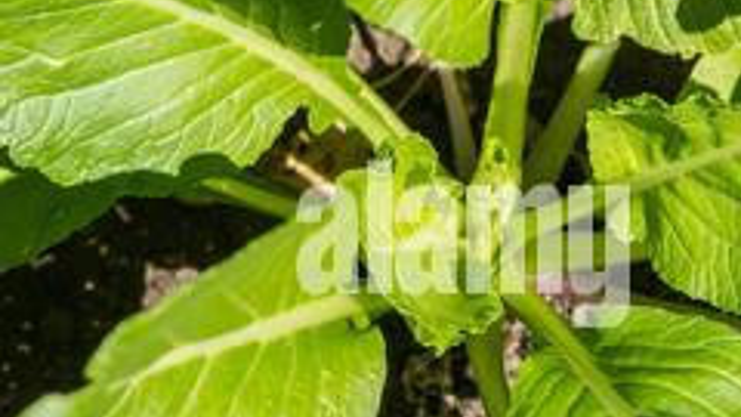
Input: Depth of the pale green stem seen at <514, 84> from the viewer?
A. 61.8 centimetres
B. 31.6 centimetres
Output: A. 61.8 centimetres
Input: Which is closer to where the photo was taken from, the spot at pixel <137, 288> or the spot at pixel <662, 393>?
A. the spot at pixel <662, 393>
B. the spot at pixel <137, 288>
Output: A. the spot at pixel <662, 393>
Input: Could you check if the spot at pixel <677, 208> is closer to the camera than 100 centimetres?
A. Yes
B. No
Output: A. Yes
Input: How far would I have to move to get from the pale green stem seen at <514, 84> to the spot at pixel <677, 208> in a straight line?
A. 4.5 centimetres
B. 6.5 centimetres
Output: B. 6.5 centimetres
